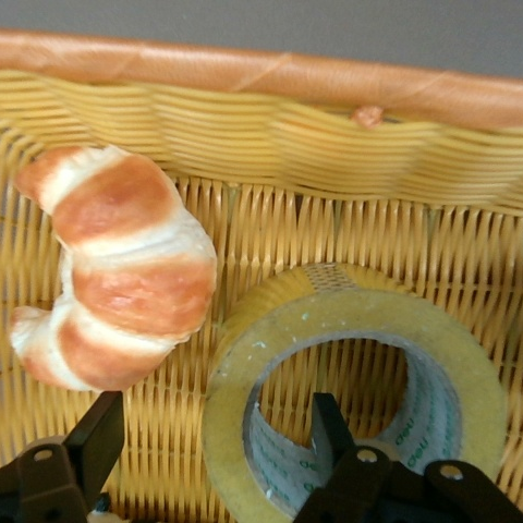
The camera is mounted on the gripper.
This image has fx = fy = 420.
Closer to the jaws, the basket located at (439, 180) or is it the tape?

tape

